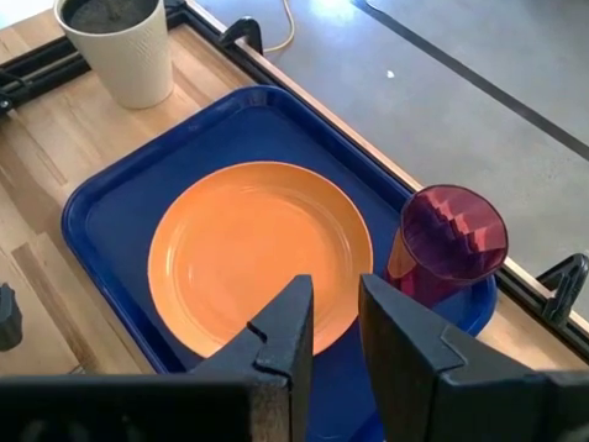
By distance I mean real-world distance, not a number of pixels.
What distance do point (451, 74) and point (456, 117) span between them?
28.8cm

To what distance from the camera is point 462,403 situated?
0.175 feet

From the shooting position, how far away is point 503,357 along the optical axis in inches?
2.49

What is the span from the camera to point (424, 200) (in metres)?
0.34

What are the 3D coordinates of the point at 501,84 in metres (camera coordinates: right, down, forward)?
(1.009, -0.664, 1.924)

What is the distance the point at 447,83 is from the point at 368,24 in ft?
1.82

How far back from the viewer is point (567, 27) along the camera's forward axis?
2.14m

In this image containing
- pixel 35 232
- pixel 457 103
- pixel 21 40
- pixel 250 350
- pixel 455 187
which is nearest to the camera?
pixel 250 350

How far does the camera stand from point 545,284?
49.3cm

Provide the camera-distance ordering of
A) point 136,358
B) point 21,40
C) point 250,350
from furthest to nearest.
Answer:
point 21,40, point 136,358, point 250,350

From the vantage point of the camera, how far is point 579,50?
2060mm

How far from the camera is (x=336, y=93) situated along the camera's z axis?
73.76 inches

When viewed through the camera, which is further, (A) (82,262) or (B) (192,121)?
(B) (192,121)

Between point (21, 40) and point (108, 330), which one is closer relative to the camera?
point (108, 330)

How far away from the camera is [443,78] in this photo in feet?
6.35

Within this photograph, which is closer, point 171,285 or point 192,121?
point 171,285

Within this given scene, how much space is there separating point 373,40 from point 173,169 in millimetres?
1837

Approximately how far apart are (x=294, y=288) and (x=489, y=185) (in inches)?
68.41

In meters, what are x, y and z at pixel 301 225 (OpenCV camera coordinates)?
(0.009, 0.005, 0.499)

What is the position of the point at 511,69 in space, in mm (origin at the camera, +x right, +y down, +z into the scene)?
(1086, -756, 1974)

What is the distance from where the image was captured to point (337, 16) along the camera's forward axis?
214.7cm

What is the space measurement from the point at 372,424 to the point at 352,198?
0.27 meters

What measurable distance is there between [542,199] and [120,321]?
1.68 m
